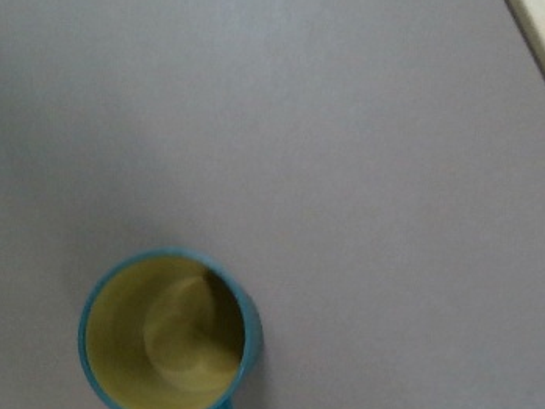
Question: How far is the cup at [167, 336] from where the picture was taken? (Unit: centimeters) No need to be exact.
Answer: around 38 centimetres

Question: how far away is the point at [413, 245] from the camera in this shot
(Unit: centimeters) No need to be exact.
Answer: around 38 centimetres

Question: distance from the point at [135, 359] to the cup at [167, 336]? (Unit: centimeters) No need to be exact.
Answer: around 3 centimetres

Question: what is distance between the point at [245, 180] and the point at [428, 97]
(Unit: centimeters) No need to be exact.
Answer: around 13 centimetres

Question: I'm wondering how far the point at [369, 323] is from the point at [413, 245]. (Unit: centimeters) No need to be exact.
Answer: around 6 centimetres

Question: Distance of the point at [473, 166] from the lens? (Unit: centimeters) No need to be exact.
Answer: around 39 centimetres

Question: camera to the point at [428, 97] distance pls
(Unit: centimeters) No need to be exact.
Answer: around 40 centimetres

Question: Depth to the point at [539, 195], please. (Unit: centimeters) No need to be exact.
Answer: around 38 centimetres

